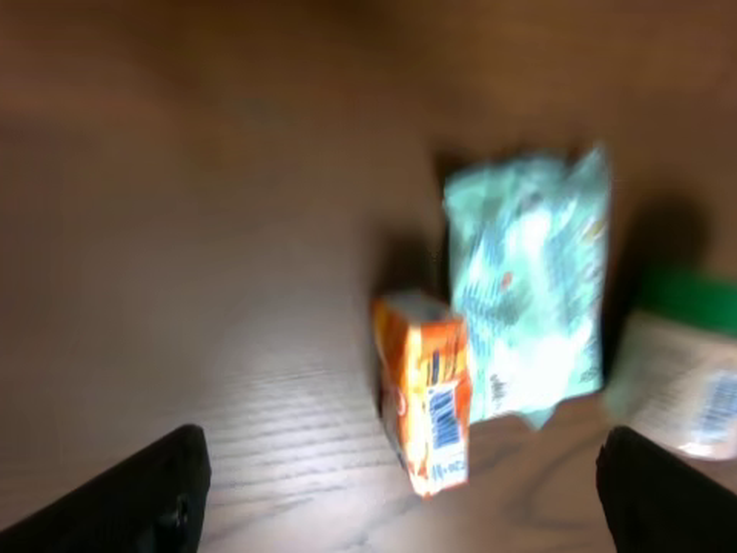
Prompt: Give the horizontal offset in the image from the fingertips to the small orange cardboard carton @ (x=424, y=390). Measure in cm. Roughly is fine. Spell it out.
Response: Right one centimetre.

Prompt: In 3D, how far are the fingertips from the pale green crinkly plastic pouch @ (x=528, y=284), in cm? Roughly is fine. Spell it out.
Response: Fifteen centimetres.

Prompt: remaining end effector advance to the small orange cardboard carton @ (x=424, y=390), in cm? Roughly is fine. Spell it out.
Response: Eight centimetres.

